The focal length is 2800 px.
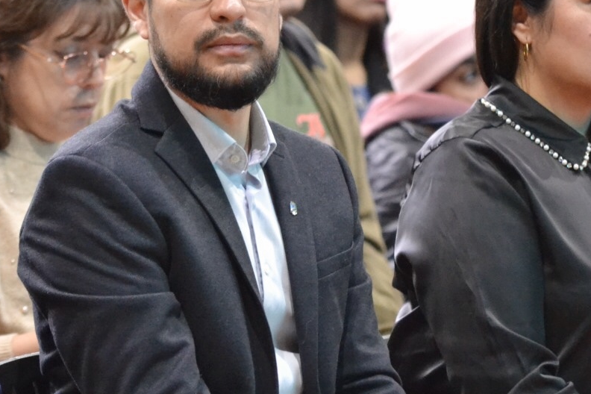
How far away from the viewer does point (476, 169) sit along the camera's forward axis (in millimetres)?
5024

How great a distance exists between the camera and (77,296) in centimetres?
424

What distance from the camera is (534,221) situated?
501cm

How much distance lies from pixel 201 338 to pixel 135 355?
0.21m

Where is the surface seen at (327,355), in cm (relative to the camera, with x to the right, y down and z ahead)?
(5, 26, 456)

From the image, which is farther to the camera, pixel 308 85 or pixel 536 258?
pixel 308 85

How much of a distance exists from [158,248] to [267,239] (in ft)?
1.08

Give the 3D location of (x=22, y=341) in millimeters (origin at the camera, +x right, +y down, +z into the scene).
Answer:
(-525, 278, 5391)

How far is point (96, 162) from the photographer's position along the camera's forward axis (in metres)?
4.34

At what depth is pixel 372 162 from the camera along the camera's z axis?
7816mm

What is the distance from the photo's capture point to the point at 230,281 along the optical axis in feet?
14.4

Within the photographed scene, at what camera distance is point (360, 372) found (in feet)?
15.6

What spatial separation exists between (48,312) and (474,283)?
85 centimetres

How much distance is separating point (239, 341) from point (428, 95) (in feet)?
11.3

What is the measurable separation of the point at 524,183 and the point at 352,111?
2.65m

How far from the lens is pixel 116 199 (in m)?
4.31

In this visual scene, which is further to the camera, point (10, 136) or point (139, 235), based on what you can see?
point (10, 136)

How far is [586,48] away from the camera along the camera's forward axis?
5208mm

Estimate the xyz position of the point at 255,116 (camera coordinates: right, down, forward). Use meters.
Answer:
(-0.07, -0.14, 4.76)

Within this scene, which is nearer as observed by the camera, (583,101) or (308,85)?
(583,101)

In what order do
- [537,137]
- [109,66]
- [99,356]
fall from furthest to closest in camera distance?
[109,66]
[537,137]
[99,356]

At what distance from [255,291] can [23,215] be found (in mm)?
1485

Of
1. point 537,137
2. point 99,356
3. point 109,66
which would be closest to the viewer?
point 99,356
